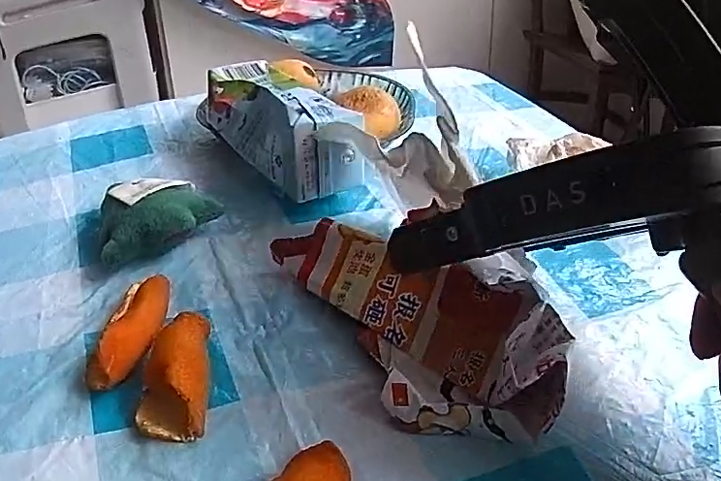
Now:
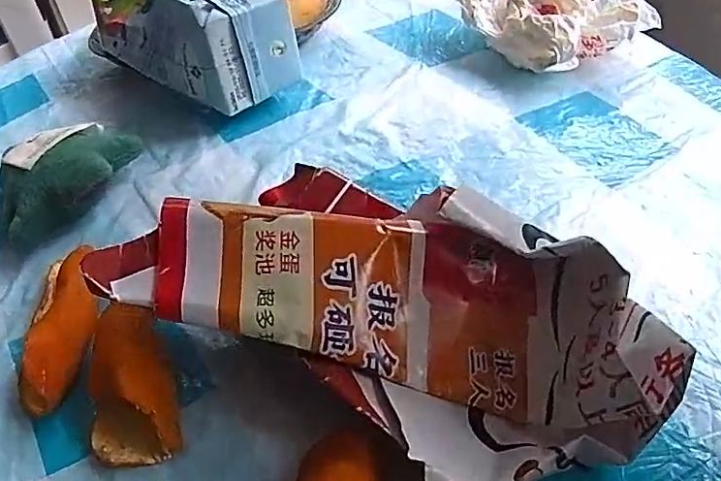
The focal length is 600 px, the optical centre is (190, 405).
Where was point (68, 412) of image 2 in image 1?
[122, 392]
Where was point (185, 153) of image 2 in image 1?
[256, 225]
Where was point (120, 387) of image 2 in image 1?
[170, 377]
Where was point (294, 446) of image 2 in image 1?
[284, 452]
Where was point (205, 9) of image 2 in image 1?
[298, 111]
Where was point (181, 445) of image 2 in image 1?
[202, 433]
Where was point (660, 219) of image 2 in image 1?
[624, 348]
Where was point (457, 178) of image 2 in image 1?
hidden
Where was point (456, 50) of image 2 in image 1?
hidden
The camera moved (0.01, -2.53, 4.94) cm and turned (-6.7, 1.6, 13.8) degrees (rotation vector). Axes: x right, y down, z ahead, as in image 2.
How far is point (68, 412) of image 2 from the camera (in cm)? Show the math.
Match in image 1: (122, 392)
Lens distortion: small
With the camera's turn undone = (122, 392) rotated by (6.7, -1.6, -13.8) degrees = (95, 341)
Shift in y = 341 - 412 = -71 px
Pixels from centre = 341 - 405 = -64 px
Depth = (focal length * move down - pixels from centre * move ahead) / shift = (600 * (-2.53) - (-64) * 4.94) / (-71) = (-1518 - (-316.16)) / (-71) = -1201.84 / (-71) = 16.9 cm
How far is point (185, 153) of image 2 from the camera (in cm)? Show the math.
Match in image 1: (256, 225)
Lens distortion: too large to triangulate
Depth by eye ≈ 23.3 cm
